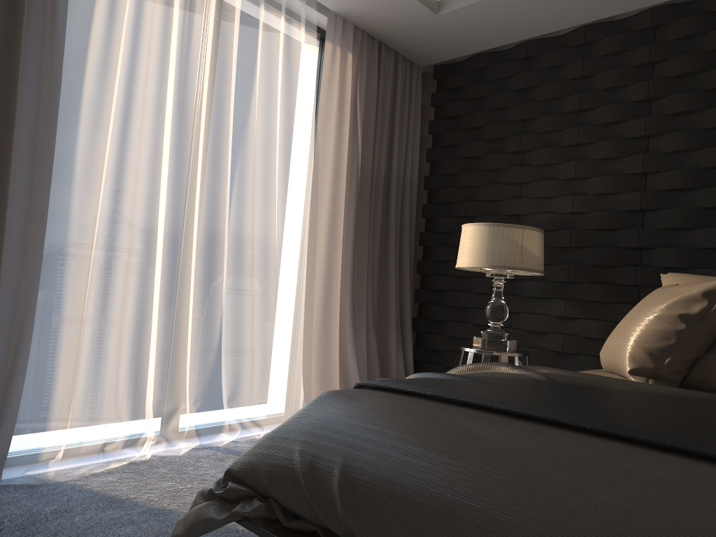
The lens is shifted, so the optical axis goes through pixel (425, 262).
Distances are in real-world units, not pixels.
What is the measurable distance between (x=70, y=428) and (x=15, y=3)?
1679 mm

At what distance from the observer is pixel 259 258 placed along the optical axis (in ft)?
11.0

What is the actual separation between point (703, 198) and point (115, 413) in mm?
2921

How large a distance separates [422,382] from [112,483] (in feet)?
5.06

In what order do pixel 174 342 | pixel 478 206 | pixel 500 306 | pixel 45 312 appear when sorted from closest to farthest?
pixel 45 312 → pixel 174 342 → pixel 500 306 → pixel 478 206

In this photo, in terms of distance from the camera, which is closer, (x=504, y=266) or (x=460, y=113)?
(x=504, y=266)

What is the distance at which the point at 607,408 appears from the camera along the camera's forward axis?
1396mm

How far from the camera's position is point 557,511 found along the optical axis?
104 cm

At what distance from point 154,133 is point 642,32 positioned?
2566 millimetres

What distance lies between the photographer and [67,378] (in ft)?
8.19

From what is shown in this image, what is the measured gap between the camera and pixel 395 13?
365cm

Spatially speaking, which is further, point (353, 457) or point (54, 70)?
point (54, 70)

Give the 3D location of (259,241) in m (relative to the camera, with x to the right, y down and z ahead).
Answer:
(-0.91, -0.11, 3.35)

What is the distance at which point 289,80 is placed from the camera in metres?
3.48

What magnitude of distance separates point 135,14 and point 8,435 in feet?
5.96

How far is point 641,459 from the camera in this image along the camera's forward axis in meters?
1.11

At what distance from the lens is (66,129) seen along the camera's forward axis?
2483mm

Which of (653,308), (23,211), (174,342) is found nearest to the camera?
(653,308)

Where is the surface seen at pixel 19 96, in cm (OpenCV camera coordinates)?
(-152, -62, 231)

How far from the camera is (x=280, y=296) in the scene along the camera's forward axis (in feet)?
11.5

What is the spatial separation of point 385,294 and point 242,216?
1.20 meters

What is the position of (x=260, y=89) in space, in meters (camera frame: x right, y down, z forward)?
(-0.89, -0.93, 3.33)

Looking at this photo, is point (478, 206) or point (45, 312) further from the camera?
point (478, 206)
